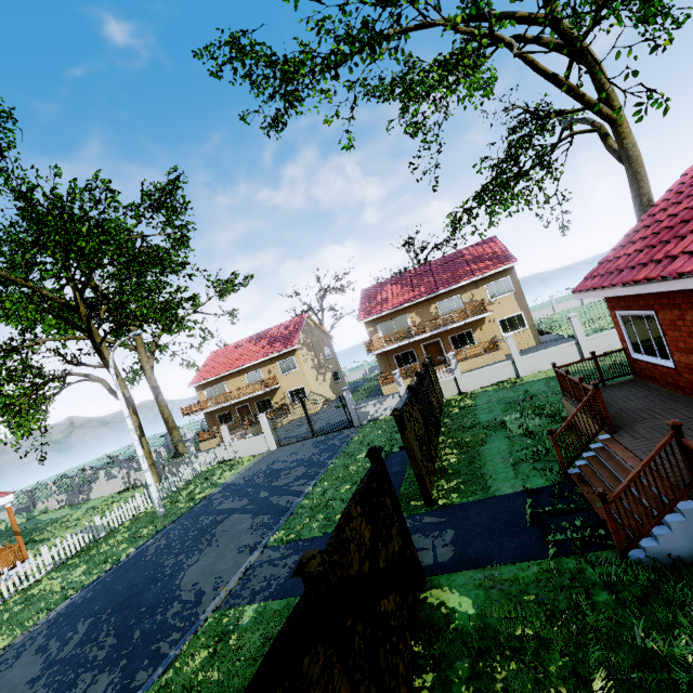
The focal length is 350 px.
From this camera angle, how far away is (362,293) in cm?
3509

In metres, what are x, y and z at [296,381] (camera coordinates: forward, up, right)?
(33.88, -3.44, -4.92)

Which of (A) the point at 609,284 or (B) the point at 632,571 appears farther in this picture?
(A) the point at 609,284

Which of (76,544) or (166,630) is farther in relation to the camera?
(76,544)

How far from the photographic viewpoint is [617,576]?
16.3 feet

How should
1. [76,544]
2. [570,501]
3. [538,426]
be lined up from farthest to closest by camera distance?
1. [76,544]
2. [538,426]
3. [570,501]

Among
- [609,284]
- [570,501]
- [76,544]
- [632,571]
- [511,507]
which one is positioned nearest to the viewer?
[632,571]

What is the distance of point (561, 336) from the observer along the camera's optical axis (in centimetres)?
2744

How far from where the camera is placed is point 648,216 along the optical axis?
9.51m

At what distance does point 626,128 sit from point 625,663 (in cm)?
2645

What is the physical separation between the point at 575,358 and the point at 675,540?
14.9 metres

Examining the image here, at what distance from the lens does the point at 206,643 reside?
6.93 meters

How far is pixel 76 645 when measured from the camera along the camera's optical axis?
28.1 ft

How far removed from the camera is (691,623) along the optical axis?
413cm

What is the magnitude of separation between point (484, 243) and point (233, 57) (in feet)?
78.8

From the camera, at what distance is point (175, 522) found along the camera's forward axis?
50.8 ft

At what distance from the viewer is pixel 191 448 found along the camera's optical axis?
25.5 m

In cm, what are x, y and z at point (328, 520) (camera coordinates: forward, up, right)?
(1026, -514, -53)

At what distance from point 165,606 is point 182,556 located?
2.83 m

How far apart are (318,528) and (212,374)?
2980cm

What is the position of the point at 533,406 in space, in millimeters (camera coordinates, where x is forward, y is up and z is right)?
(12812, -2222, 6907)

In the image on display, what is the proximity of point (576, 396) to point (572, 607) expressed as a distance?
20.0 feet

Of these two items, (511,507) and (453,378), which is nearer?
(511,507)
